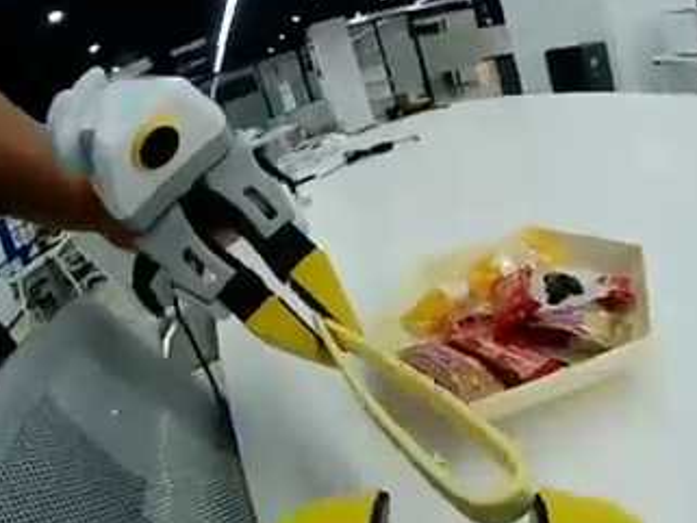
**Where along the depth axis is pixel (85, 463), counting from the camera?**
23.4 centimeters

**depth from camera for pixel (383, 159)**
112.4 centimeters

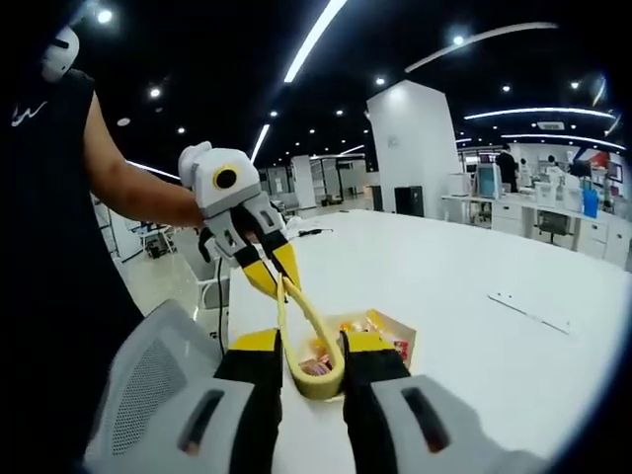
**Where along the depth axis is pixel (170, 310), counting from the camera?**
30.6 centimeters

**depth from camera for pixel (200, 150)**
20.4 centimeters

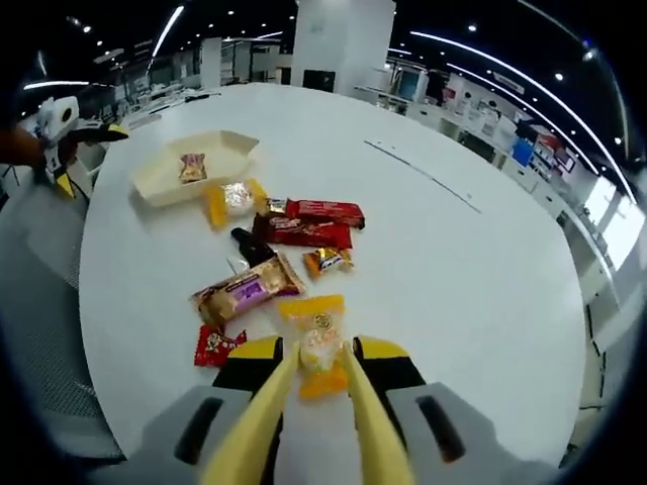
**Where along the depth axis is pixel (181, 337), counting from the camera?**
12.8 centimeters

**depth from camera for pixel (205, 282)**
16.4 centimeters

